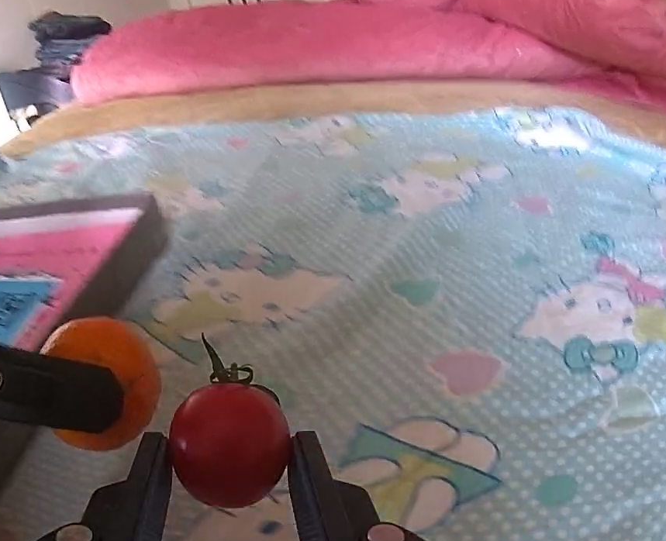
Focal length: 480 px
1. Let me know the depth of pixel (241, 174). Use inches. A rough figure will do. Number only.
16
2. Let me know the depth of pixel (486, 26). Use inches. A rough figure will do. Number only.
24
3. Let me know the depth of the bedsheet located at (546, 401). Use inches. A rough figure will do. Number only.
7
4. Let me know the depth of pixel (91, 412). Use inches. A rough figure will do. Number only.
4
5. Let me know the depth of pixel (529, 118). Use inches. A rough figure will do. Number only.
17
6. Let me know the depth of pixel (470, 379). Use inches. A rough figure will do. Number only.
8
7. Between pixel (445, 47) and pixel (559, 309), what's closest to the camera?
pixel (559, 309)
